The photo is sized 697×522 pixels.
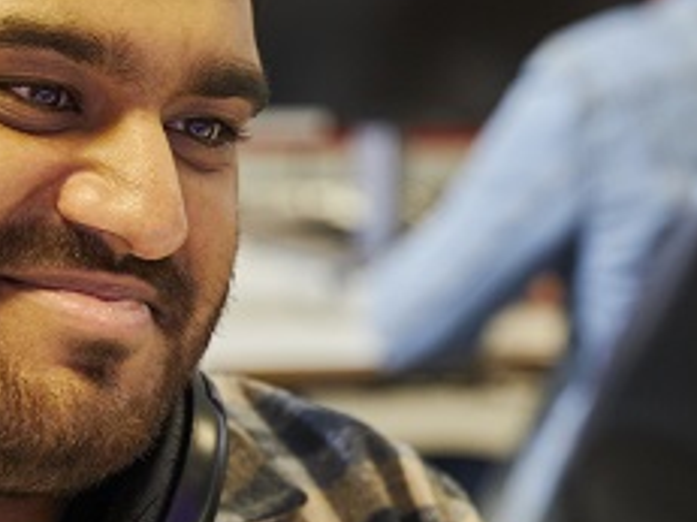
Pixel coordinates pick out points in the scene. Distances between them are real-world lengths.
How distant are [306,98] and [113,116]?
165 centimetres

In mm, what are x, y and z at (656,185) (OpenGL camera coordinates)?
(301, 74, -2232)

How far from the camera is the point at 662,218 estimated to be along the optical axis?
87.9 inches

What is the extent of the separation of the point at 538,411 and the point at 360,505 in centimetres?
113

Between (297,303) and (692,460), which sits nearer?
(692,460)

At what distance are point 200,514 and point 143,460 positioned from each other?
0.12ft

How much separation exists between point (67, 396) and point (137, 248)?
0.07 meters

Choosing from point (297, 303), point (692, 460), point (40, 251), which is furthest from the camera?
point (297, 303)

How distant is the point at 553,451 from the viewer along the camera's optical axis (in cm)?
208

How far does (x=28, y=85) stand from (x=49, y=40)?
2 centimetres

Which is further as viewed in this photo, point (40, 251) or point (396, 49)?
point (396, 49)

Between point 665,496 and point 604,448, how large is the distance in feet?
0.23

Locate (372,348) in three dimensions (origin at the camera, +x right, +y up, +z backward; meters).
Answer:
(0.02, -0.09, -2.34)

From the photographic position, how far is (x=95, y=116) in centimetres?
98

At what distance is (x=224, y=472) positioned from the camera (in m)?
1.04

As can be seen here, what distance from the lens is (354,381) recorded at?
2351 mm

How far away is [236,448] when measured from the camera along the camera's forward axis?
1138 millimetres

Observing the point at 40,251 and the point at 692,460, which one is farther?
the point at 692,460

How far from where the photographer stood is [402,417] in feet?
7.92

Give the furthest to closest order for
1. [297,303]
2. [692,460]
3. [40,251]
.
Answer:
[297,303], [692,460], [40,251]

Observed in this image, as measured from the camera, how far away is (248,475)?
1124 mm

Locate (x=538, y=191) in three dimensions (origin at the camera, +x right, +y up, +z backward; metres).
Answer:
(0.19, 0.07, -2.26)

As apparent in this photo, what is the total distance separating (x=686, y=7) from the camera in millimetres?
2289
